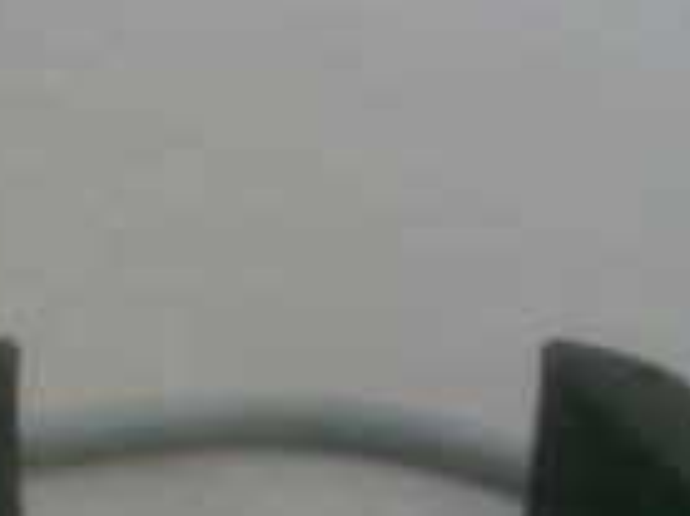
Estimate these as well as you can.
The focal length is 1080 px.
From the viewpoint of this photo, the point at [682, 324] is 20.7 centimeters away.
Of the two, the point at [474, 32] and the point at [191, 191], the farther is the point at [474, 32].
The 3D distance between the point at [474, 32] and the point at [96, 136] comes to 9.5 centimeters.
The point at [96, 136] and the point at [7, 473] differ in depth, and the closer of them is the point at [7, 473].
